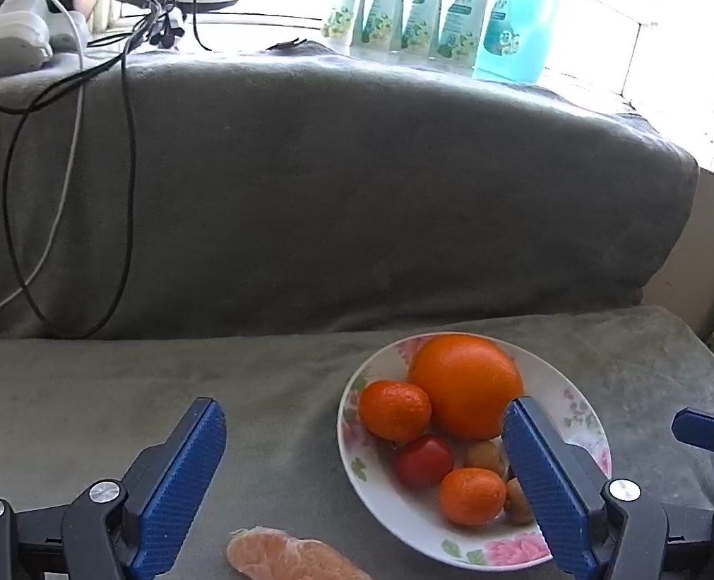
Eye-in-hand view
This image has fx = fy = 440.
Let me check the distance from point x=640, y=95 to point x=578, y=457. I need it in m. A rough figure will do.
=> 1.62 metres
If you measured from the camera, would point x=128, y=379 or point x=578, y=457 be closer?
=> point x=578, y=457
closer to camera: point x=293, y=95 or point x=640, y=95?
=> point x=293, y=95
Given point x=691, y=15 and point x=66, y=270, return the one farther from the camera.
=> point x=691, y=15
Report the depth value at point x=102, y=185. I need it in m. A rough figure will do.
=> 0.24 metres
